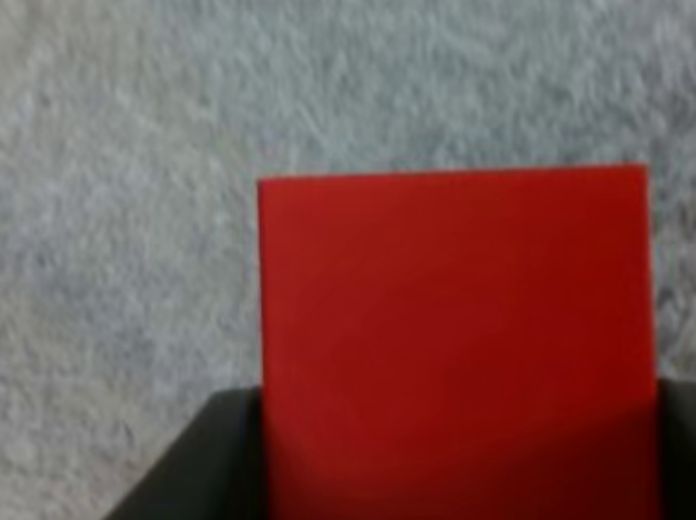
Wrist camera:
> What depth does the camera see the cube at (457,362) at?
11.8cm from the camera.
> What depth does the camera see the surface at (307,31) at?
20.0cm from the camera.
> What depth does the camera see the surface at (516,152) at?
19.2cm from the camera.
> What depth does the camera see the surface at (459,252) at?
11.8cm from the camera.
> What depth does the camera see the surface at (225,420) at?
11.5cm from the camera.
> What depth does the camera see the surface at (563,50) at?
19.1cm from the camera.
